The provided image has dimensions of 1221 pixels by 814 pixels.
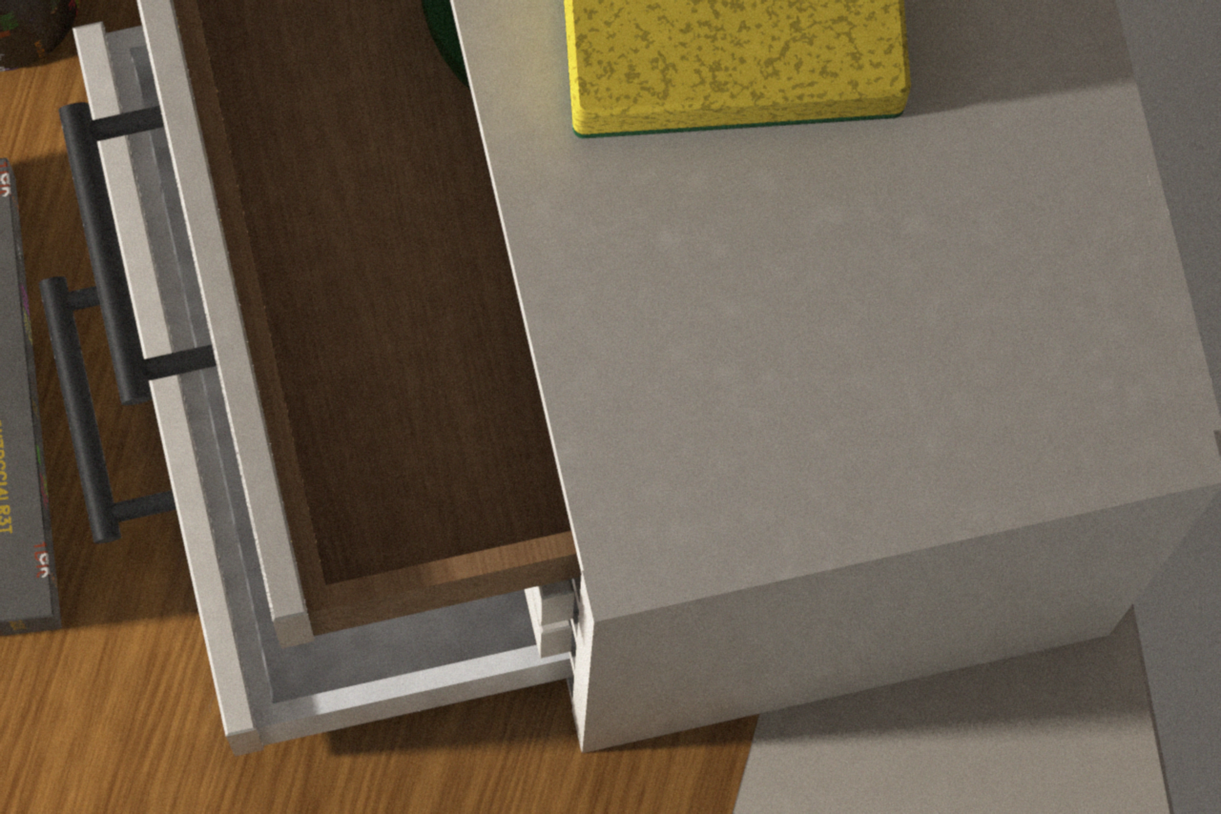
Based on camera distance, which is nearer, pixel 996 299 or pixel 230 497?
pixel 996 299

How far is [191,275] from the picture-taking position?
7.246 feet

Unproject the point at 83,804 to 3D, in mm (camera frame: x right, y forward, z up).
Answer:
(-211, 2190, -160)

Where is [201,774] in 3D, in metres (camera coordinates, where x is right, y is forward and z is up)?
(-0.164, 2.193, -0.148)

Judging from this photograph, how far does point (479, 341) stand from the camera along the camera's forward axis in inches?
76.10

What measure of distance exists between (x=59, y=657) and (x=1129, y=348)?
545 mm

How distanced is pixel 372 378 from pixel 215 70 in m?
0.126

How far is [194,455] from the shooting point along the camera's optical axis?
83.79 inches

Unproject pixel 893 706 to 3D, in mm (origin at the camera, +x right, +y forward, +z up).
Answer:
(114, 2203, -121)

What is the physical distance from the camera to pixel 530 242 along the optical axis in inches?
72.89

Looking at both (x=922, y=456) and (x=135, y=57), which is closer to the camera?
(x=922, y=456)

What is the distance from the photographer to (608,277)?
185.0cm

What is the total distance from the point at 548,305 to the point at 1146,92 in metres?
1.126

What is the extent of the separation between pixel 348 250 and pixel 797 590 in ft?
0.688

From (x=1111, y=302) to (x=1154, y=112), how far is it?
108.4 cm

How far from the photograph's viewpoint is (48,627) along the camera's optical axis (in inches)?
86.41

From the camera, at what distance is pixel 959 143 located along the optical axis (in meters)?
1.860

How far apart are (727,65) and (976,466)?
0.159 metres

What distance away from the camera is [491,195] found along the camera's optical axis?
6.373 ft

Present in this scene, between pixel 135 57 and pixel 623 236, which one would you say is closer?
pixel 623 236

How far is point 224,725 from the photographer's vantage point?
2110 millimetres
